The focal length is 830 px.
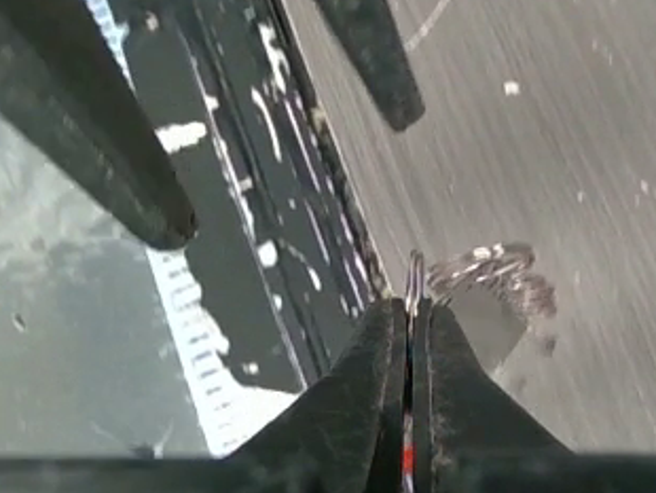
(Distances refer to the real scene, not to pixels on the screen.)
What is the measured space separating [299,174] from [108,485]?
1.627 ft

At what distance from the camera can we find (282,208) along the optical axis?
52.7cm

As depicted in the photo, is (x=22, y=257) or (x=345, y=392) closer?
(x=345, y=392)

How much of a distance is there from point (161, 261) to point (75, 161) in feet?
1.413

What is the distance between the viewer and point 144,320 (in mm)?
538

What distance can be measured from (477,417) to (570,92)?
44.1cm

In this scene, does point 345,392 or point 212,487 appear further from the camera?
point 345,392

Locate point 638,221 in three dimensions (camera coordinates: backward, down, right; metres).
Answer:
(-0.475, -0.015, 0.184)

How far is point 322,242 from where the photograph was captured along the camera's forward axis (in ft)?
1.702

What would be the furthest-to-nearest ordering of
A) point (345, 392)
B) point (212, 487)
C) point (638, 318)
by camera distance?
point (638, 318) > point (345, 392) > point (212, 487)

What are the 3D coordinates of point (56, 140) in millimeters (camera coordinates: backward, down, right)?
(-114, -14, -36)

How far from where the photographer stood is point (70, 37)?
12.3 cm

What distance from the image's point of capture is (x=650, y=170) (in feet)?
1.563

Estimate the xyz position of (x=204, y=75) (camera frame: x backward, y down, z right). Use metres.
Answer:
(-0.550, -0.112, -0.079)

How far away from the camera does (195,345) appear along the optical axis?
0.529m

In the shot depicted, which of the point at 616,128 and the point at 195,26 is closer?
the point at 616,128

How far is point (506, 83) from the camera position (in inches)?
19.81

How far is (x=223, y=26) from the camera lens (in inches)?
21.73

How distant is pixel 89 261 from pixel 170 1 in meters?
0.179

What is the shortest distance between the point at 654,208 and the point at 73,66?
0.423 m

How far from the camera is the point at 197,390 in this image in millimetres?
525

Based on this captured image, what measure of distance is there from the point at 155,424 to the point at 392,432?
0.464 meters

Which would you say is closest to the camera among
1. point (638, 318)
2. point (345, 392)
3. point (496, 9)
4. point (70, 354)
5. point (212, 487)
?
point (212, 487)
